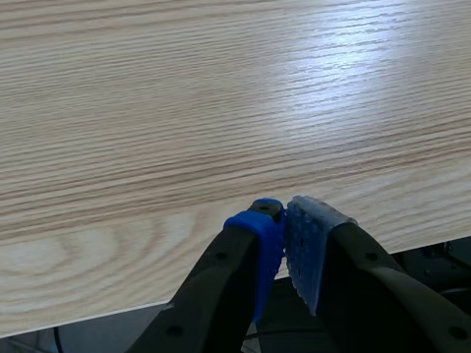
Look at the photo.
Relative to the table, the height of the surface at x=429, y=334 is 9.6 cm.
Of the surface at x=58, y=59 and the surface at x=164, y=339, the surface at x=164, y=339 is higher.
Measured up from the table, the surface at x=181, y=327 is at 9.0 cm.
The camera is 16.2 cm above the table.
